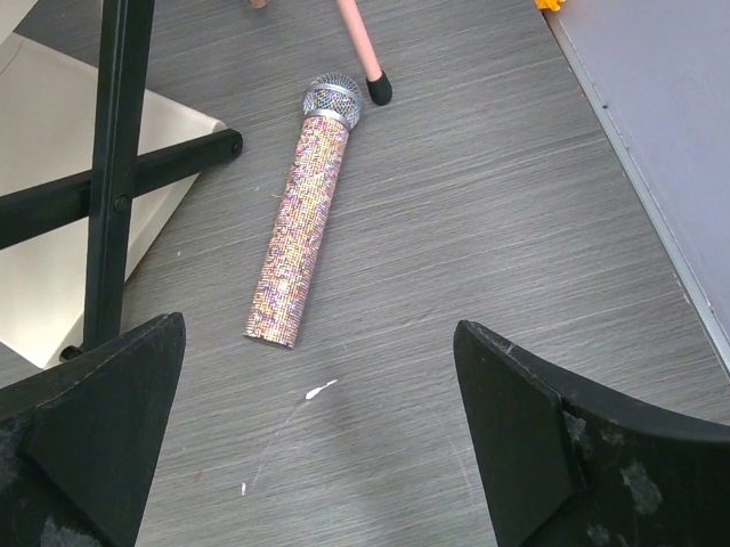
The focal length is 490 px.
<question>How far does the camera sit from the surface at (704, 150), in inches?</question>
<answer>15.2 inches from the camera.</answer>
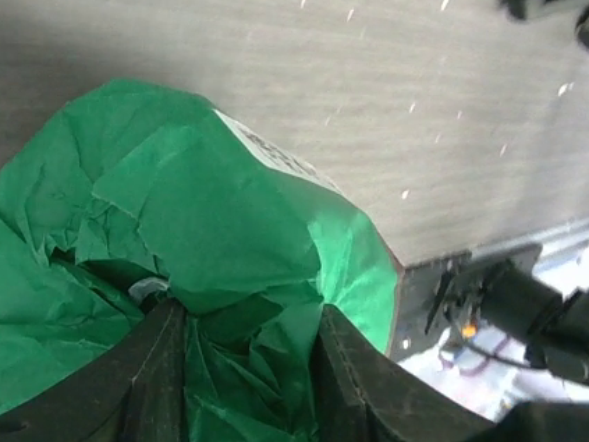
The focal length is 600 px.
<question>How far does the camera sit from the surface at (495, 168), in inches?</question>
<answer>20.0 inches from the camera.</answer>
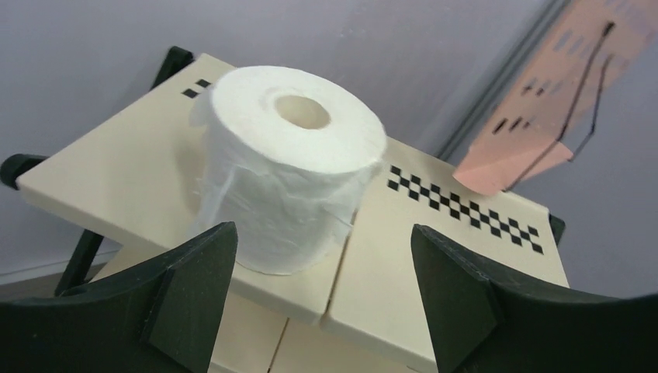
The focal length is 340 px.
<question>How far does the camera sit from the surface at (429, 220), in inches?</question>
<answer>13.3 inches from the camera.</answer>
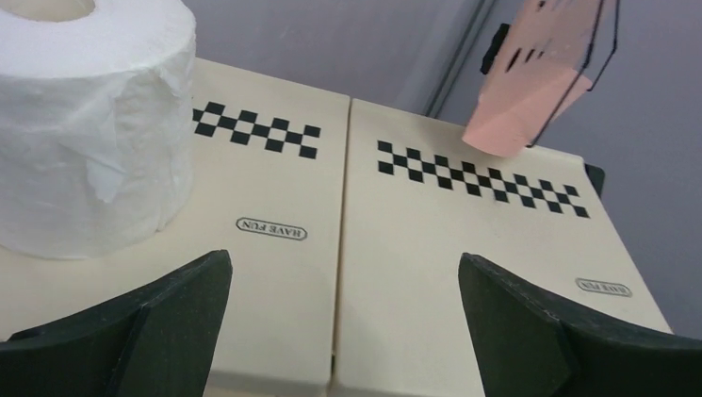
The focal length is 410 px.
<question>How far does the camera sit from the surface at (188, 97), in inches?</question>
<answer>7.6 inches from the camera.</answer>
